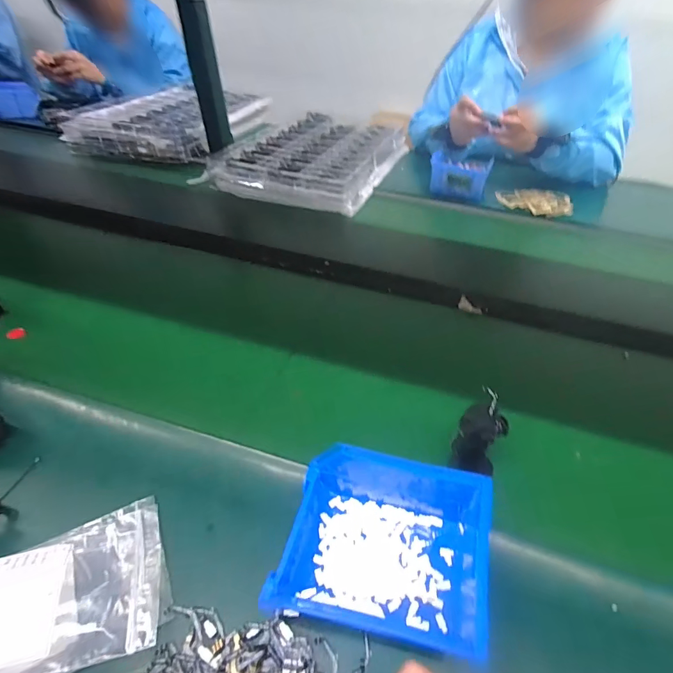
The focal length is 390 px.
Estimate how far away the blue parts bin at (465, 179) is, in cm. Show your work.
Endpoints: (429, 161), (491, 170)
Actual size ≈ 13.4 cm
Size in the image = √((491 - 429)² + (170 - 161)²) = 63 px
Distance = focal length × actual size / size in the image = 390 × 13.4 / 63 = 83.0 cm
